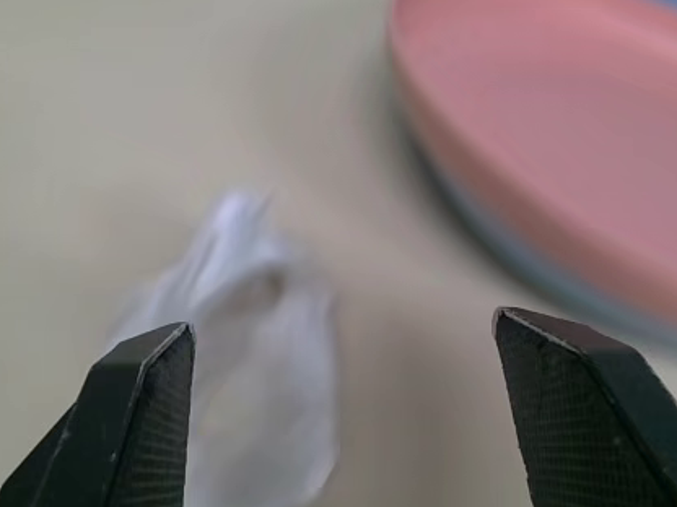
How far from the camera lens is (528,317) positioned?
96 mm

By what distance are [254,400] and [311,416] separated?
0.014m

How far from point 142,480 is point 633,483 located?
0.051m

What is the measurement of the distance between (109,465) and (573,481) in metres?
0.053

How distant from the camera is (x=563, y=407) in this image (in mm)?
79

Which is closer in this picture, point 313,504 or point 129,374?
point 129,374

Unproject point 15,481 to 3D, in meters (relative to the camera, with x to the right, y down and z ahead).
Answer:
(-0.033, 0.023, 0.061)

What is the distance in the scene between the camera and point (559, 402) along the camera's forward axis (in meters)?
0.081

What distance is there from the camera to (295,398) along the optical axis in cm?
15.3

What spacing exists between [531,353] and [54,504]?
64mm

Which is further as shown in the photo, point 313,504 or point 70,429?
point 313,504

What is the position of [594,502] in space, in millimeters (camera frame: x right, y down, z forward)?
(28, 28, 71)

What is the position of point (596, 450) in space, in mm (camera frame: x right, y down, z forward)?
(28, 22, 71)

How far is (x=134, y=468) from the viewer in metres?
0.064

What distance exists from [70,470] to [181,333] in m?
0.032

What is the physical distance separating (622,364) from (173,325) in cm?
6.0

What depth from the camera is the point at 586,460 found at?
0.073 m

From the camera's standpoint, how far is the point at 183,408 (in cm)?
8.6

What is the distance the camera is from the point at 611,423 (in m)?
0.069

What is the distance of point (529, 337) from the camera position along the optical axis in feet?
0.301
